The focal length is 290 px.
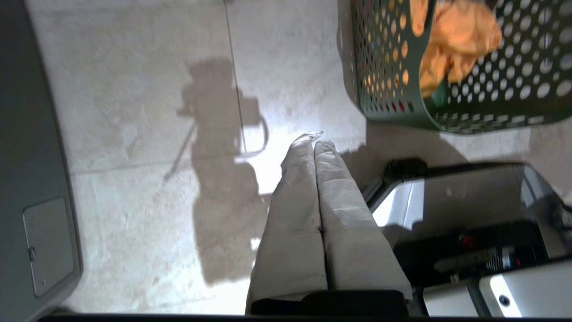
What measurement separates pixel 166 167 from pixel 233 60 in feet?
1.01

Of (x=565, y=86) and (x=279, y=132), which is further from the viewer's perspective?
(x=279, y=132)

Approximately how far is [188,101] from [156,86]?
83 mm

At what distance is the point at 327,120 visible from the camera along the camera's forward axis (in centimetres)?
73.1

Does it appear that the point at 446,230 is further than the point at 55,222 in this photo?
No

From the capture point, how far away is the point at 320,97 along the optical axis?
0.72 meters

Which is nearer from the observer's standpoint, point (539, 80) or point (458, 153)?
point (539, 80)

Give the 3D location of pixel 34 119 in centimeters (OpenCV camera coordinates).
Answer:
(-52.6, -9.4, 60.7)

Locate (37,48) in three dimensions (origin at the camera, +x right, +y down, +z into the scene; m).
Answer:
(-0.556, -0.260, 0.650)

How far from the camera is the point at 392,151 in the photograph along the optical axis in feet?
2.46

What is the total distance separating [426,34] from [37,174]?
0.76 metres

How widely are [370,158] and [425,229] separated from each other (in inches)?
11.23

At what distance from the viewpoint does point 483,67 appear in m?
0.58

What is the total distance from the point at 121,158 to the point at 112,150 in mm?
28

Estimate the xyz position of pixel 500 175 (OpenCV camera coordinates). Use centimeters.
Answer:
(36.9, 2.0, 48.8)

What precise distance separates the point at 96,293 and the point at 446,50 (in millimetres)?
981

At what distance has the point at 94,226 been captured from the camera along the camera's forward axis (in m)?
0.72

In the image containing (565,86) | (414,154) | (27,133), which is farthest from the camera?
(414,154)

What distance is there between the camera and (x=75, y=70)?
0.68m

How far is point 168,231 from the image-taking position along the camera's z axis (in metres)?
0.74

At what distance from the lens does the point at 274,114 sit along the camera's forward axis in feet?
2.35

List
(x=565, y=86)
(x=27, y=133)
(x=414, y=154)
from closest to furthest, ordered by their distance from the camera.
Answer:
(x=565, y=86)
(x=27, y=133)
(x=414, y=154)

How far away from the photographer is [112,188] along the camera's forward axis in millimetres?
718
